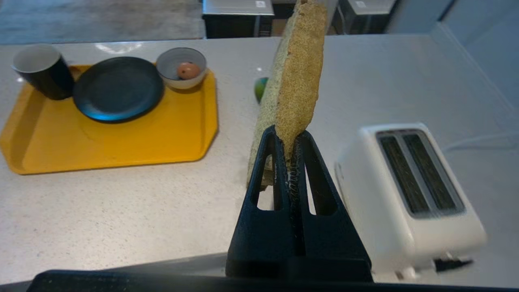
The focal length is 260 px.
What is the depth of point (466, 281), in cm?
47.6
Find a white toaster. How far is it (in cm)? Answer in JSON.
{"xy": [415, 219], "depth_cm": 35.9}
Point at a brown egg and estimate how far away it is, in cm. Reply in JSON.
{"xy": [188, 70], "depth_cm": 63.2}
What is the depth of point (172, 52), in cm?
64.2
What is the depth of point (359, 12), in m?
1.981
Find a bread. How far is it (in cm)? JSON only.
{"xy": [290, 93], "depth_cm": 10.2}
